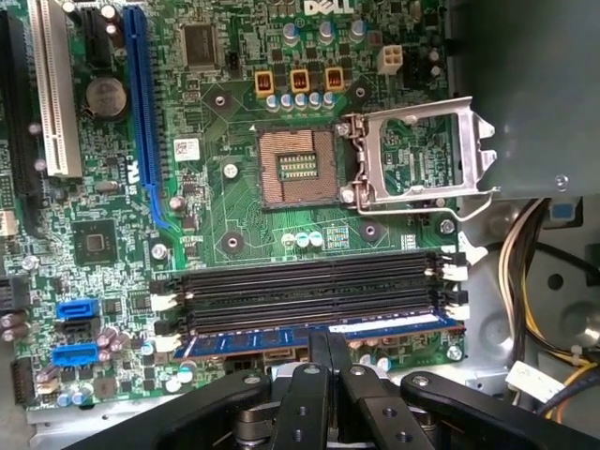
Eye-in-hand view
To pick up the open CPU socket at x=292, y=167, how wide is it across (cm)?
3.9 cm.

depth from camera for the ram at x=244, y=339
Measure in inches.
7.1 in.

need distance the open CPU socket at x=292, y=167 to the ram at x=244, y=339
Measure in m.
0.092 m.

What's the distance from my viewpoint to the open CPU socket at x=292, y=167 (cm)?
19.7 cm.

